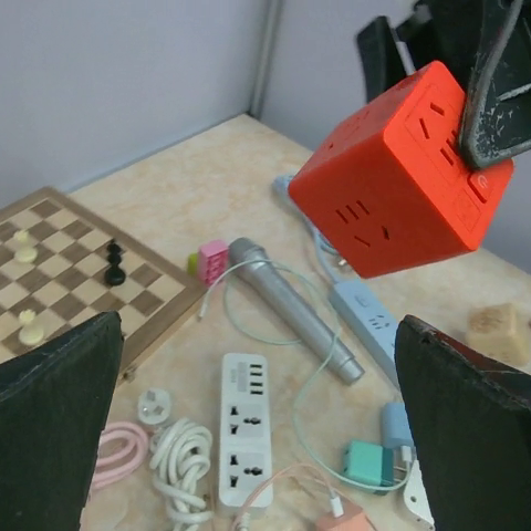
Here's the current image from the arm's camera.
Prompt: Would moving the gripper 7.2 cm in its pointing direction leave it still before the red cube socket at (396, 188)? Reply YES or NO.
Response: NO.

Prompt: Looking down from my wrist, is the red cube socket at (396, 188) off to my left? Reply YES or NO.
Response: NO.

